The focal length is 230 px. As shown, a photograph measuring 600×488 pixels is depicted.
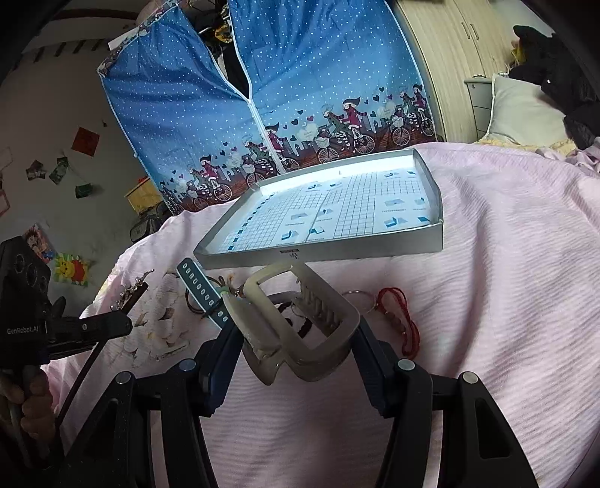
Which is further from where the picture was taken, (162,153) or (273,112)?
(162,153)

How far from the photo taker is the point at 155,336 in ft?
0.856

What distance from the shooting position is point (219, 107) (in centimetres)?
83.6

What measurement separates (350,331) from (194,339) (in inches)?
8.48

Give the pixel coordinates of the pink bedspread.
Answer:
(507, 263)

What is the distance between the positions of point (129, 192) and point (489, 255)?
6.350 feet

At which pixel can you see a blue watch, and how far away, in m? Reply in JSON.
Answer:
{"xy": [205, 293], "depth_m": 0.177}

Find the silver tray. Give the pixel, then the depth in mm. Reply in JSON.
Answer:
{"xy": [435, 241], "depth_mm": 188}

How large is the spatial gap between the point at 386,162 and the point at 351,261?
0.801ft

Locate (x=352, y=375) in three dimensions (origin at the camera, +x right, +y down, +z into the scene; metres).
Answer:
(0.039, 0.080, 0.144)

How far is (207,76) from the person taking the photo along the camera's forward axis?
73.7cm

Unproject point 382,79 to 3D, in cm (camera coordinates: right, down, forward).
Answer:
(35.8, -75.1, 68.5)

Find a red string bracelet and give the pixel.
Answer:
[402, 320]

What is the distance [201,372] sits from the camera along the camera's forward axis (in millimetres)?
67

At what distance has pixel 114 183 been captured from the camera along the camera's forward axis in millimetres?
1776

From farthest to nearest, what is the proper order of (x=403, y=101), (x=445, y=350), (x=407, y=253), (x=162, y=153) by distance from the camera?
(x=162, y=153)
(x=403, y=101)
(x=407, y=253)
(x=445, y=350)

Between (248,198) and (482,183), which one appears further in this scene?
(248,198)

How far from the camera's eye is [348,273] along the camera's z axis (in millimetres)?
229

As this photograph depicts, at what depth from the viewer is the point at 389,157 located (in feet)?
1.186

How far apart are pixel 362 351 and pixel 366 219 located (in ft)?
0.730

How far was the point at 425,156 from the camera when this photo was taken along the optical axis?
356 millimetres
